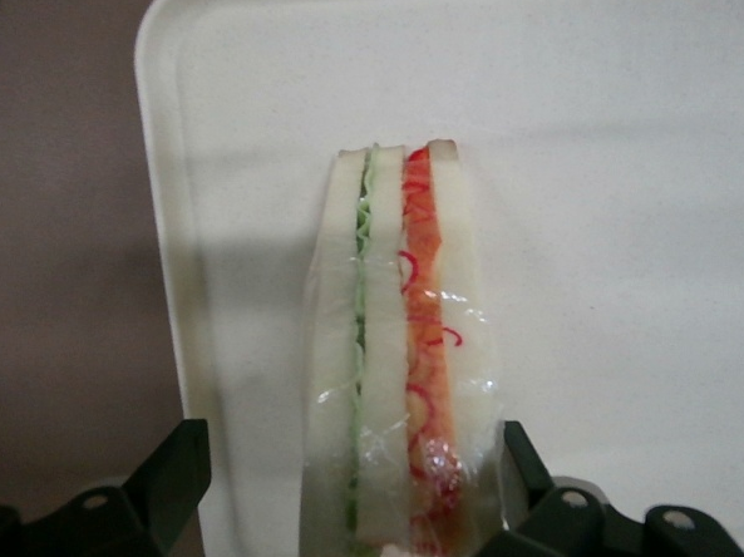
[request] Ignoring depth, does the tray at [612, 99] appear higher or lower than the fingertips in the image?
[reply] higher
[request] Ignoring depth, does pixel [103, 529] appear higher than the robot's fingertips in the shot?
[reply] no
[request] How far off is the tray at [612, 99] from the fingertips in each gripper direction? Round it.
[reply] right by 10 centimeters / up by 12 centimeters / forward by 5 centimeters
